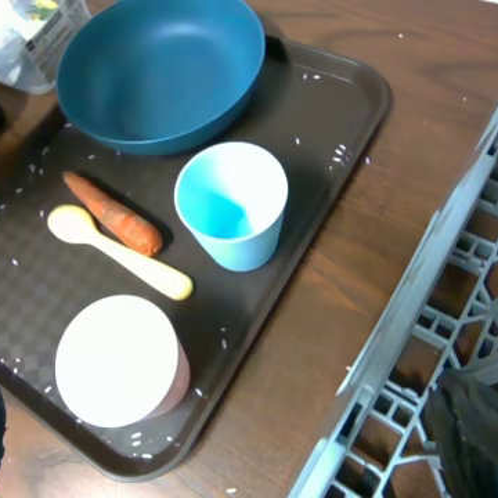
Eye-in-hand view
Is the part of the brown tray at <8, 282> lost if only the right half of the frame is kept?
yes

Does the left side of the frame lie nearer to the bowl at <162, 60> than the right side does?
yes

